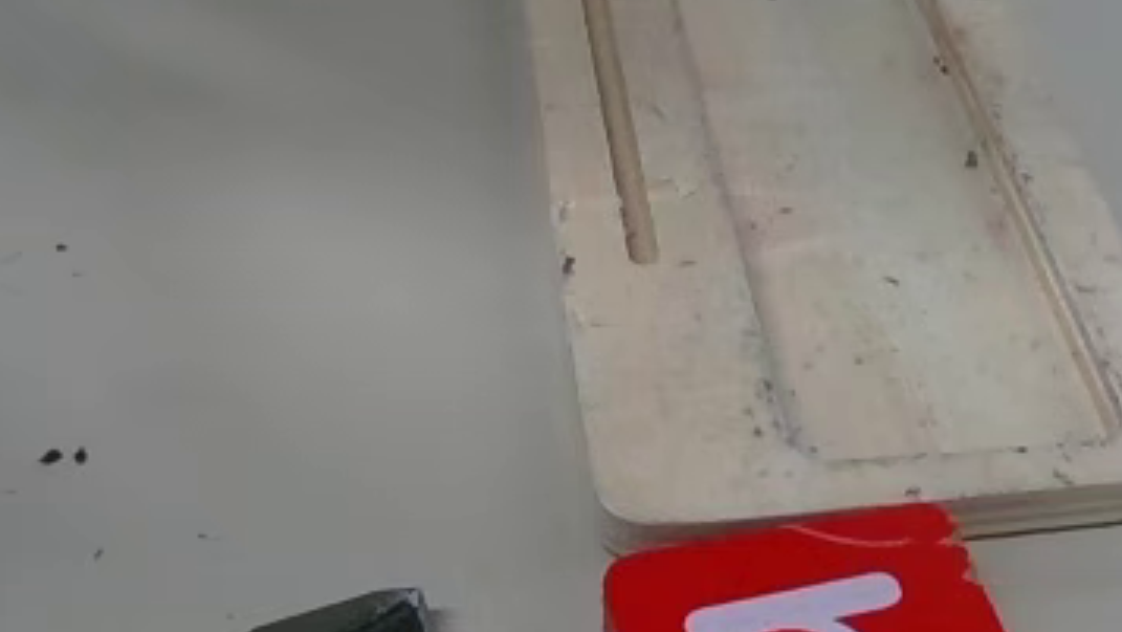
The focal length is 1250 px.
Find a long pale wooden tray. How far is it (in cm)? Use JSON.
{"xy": [853, 290], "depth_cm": 12.6}
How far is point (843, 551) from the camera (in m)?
0.102
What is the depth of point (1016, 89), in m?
0.146
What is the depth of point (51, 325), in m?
0.118
